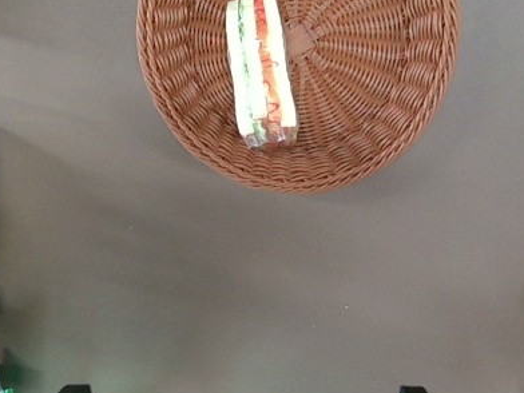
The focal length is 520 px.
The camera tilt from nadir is 20 deg.
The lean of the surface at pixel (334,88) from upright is 87 deg.
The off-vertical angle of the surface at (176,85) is 26 deg.
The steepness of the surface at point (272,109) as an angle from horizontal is 38 deg.
